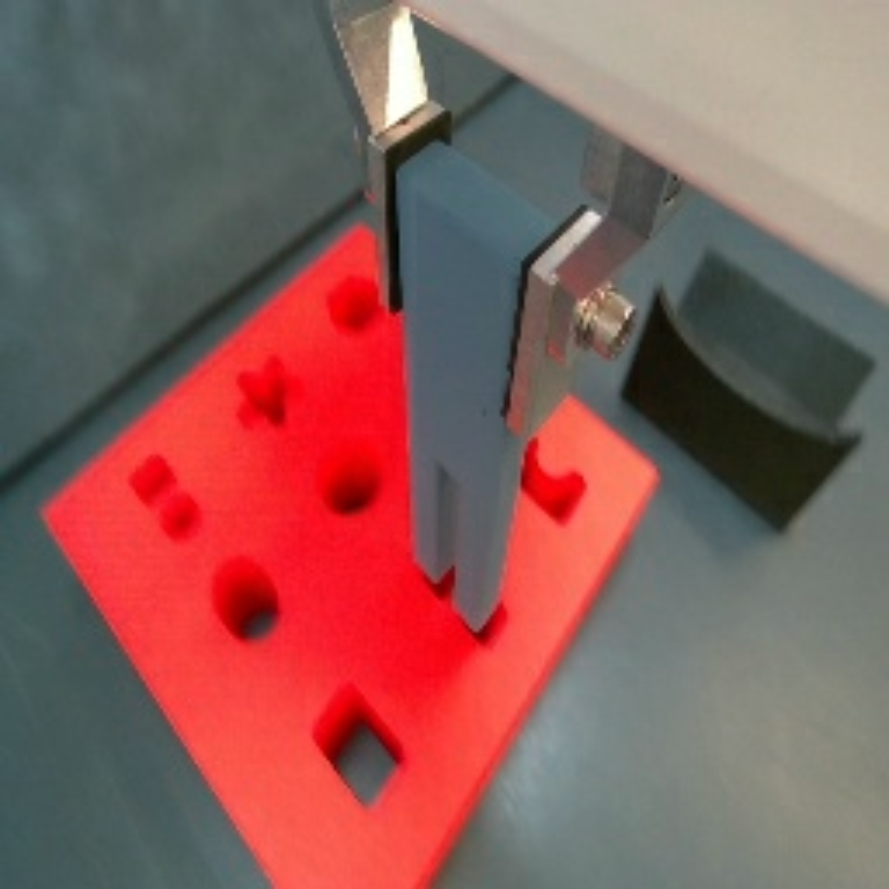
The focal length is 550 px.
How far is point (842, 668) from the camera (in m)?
0.29
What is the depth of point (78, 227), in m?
0.35
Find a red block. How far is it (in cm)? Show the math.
Location: (244, 543)
Edge pixels: (179, 391), (515, 727)
Size in pixels = sqrt((515 - 179)^2 + (727 - 391)^2) = 475 px
Physical size: about 22.4 cm
Depth = focal length * physical size / size in pixels = 550 * 22.4 / 475 = 25.9 cm
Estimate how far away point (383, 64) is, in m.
0.12
